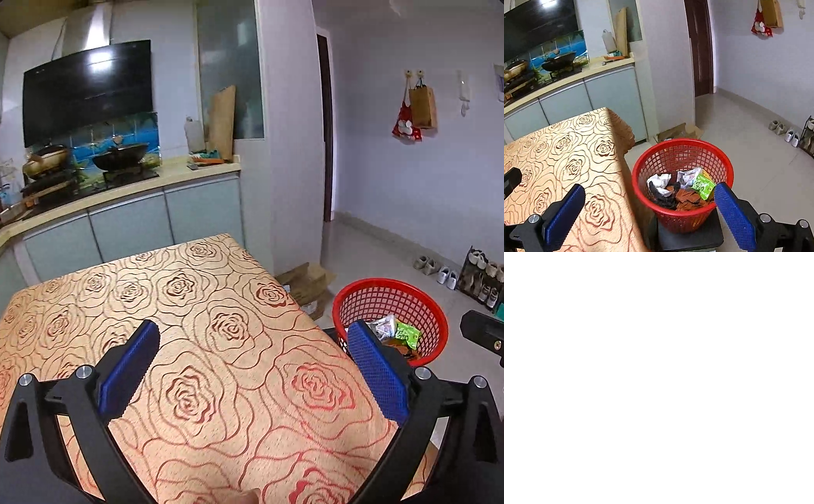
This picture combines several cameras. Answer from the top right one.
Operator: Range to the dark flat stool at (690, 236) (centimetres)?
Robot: 33.6
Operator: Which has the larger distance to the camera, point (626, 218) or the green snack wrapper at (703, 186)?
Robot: green snack wrapper at (703, 186)
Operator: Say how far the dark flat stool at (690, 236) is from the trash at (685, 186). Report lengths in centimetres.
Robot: 14.0
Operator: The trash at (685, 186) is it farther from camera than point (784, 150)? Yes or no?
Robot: No
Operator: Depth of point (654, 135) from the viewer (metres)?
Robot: 1.283
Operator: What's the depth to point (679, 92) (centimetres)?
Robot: 108.1
